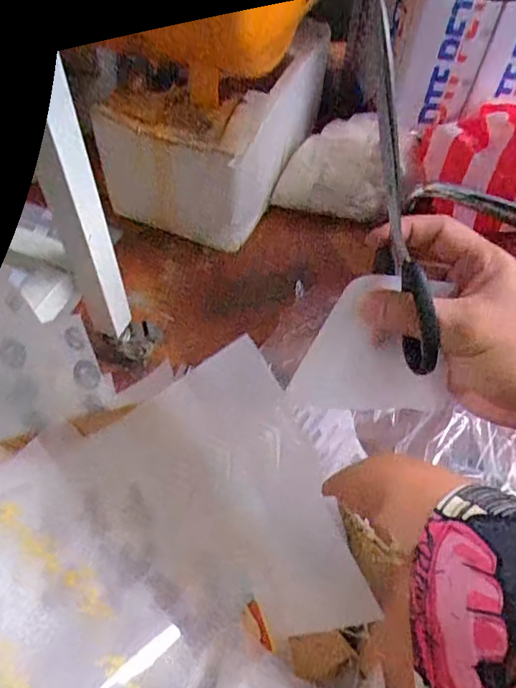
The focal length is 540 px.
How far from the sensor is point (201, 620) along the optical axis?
41.4cm

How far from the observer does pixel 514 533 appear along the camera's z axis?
369 millimetres

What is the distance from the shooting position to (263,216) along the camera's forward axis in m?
0.964

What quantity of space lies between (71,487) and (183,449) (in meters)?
0.115

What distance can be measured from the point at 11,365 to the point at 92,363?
83 mm

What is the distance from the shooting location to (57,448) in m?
0.444

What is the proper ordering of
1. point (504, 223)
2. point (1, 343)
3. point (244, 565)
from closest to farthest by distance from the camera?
point (244, 565)
point (1, 343)
point (504, 223)

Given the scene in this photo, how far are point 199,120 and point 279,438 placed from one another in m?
0.647

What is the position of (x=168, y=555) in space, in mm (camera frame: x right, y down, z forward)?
(-70, 165, 419)

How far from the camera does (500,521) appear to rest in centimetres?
37.6

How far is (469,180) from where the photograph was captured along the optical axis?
1088 millimetres

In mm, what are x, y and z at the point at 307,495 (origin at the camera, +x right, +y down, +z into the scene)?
(32, 99, 350)

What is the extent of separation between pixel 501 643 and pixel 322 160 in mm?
946

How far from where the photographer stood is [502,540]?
364mm

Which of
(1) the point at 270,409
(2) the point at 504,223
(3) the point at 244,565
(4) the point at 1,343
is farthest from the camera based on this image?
(2) the point at 504,223

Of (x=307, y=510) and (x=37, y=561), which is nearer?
(x=307, y=510)

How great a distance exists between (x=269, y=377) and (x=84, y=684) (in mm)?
255

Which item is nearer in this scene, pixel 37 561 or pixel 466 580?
pixel 466 580

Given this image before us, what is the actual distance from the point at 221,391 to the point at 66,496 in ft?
0.593

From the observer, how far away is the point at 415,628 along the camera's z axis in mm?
355

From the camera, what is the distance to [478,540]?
359 millimetres

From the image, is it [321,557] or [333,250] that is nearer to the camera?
[321,557]

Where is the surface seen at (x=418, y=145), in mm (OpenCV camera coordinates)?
(345, -425, 1146)
